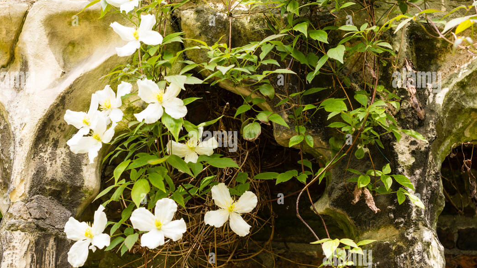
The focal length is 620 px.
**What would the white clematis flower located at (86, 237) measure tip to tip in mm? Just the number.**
107

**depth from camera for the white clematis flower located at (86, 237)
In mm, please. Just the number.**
1012

